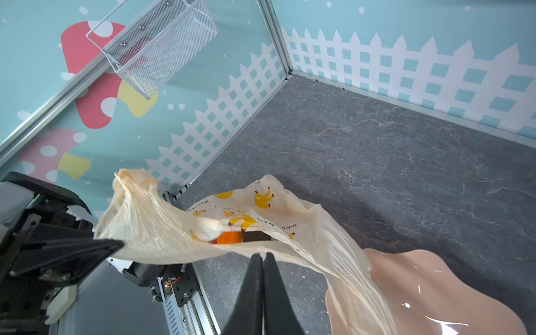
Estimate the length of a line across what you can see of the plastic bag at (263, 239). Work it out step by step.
True span ≈ 34.4 cm
Edge pixels: (114, 191), (368, 273)
Span in the image = √((368 − 114)² + (273 − 191)²) = 267 px
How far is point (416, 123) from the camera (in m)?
0.47
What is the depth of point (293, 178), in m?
0.55
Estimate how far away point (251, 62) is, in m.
0.75
